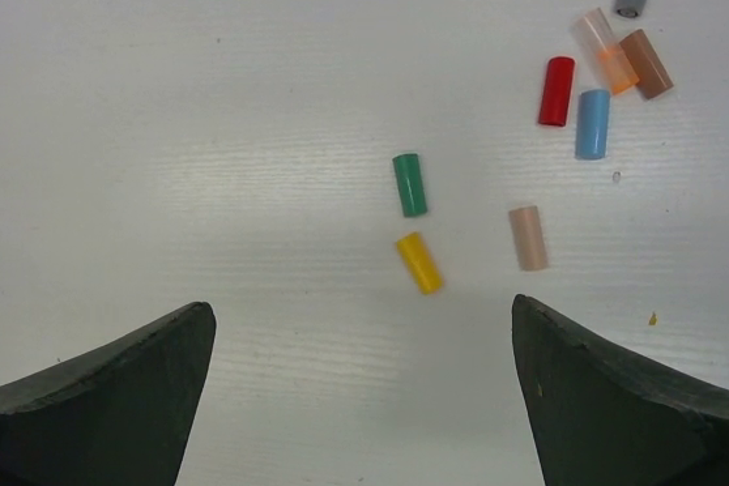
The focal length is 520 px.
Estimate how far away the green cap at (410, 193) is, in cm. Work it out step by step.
Real span ≈ 3.1 cm
Edge pixels: (404, 154), (415, 216)
Span in the image = √((415 - 404)² + (216 - 154)²) = 63 px
Depth = focal length · real span / span in the image = 520 · 3.1 / 63 = 25.6 cm
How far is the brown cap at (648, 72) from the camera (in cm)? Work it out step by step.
Real span ≈ 2.9 cm
Edge pixels: (628, 36), (660, 93)
Span in the image = √((660 - 628)² + (93 - 36)²) = 65 px
Depth = focal length · real span / span in the image = 520 · 2.9 / 65 = 23.2 cm
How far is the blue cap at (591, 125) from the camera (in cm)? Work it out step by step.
Real span ≈ 3.1 cm
Edge pixels: (589, 158), (595, 90)
Span in the image = √((595 - 589)² + (158 - 90)²) = 68 px
Depth = focal length · real span / span in the image = 520 · 3.1 / 68 = 23.7 cm
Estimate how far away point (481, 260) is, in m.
0.256
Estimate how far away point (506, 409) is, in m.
0.258
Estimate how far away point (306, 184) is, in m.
0.268
